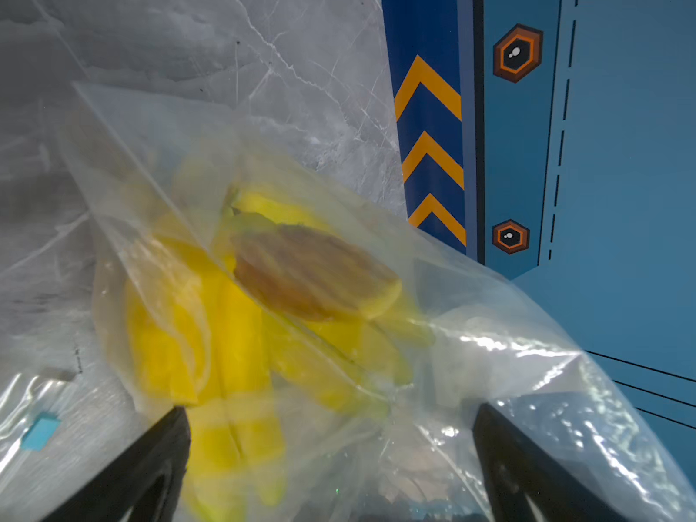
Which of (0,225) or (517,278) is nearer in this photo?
(0,225)

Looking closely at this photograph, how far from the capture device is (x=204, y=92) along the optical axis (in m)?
0.173

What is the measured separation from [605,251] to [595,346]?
0.134 m

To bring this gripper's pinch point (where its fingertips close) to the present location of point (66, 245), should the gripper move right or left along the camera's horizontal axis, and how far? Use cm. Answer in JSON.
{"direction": "left", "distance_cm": 13.1}

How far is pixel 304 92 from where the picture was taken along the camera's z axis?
232mm

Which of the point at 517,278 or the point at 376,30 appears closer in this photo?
the point at 376,30

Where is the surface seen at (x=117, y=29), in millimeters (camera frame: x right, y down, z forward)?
(-113, -106, 136)

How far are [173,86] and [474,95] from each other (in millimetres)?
318

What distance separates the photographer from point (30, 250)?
125 mm

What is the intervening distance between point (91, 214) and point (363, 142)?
231 mm

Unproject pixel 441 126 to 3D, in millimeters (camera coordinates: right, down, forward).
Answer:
(119, -162, 382)

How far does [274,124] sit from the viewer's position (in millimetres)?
214

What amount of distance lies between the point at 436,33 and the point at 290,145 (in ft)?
0.786

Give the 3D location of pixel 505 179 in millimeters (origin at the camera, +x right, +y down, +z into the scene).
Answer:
(192, -94, 369)

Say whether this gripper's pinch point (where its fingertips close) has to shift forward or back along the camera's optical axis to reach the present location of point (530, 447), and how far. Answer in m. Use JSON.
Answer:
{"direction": "back", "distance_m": 0.017}

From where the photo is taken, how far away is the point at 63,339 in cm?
13.9

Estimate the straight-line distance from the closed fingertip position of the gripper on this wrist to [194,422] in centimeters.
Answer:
11.5

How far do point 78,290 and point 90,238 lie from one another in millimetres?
25

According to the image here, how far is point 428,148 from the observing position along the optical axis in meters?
0.407

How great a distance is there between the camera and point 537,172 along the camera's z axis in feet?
1.134

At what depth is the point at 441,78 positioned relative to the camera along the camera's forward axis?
356 millimetres

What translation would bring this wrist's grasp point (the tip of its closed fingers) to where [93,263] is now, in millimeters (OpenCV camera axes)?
(-126, -48, 47)

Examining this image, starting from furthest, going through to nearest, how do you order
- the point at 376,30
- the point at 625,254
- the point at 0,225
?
the point at 625,254
the point at 376,30
the point at 0,225

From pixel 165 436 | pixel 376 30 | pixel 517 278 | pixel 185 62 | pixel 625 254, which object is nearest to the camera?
pixel 165 436

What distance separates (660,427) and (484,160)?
399 millimetres

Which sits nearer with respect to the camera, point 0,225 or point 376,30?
point 0,225

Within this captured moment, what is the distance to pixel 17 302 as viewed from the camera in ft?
0.408
